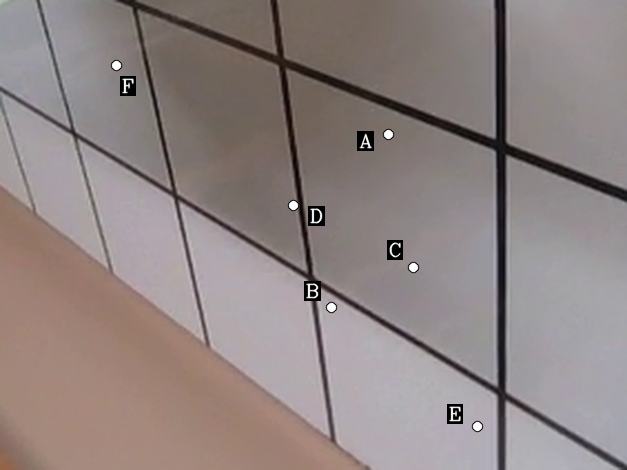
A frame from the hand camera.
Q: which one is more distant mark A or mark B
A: mark B
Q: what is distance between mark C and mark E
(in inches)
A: roughly 2.6 inches
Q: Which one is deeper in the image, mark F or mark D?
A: mark F
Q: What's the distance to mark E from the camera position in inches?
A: roughly 13.1 inches
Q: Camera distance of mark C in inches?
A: roughly 12.4 inches
